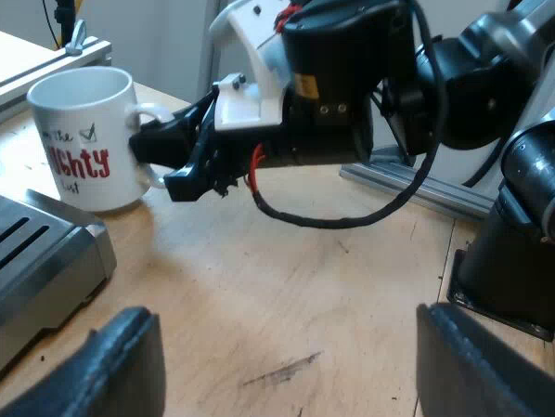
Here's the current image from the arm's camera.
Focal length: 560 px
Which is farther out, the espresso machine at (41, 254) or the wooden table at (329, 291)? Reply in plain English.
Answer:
The more distant is the wooden table.
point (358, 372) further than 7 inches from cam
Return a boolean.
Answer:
True
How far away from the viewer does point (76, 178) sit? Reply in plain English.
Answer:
Approximately 18 inches.
